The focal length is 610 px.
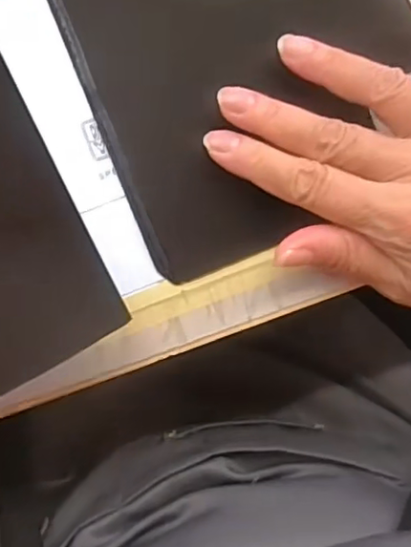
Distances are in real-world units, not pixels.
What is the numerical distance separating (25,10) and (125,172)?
3.31 inches

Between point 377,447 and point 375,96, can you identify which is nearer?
point 375,96

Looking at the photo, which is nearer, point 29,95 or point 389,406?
point 29,95

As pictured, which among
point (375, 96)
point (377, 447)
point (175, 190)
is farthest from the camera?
point (377, 447)

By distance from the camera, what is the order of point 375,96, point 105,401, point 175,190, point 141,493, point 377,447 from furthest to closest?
point 105,401 > point 377,447 > point 141,493 > point 175,190 > point 375,96

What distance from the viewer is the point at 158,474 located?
0.341m

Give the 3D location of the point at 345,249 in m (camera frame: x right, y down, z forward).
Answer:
(0.060, -0.010, 0.268)

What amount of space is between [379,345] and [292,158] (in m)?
0.213

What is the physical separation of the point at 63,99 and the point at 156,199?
2.43 inches

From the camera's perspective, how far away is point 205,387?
0.448 metres

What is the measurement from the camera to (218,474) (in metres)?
0.340

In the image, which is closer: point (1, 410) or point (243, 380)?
point (1, 410)

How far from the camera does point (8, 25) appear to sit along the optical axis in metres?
0.260

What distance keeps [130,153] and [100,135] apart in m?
0.016

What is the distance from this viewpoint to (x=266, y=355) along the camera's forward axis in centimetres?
44.9

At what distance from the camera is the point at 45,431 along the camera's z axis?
39.6 centimetres

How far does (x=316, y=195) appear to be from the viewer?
260 mm

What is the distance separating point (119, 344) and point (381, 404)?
20.8 cm

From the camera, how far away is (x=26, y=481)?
37.7 centimetres

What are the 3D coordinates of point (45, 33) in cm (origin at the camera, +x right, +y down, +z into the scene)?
(-7.2, -10.8, 26.5)

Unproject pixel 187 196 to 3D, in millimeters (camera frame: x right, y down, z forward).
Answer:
(-9, -36, 285)

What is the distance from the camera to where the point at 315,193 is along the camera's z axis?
0.260 metres

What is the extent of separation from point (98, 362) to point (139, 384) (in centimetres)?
15.3
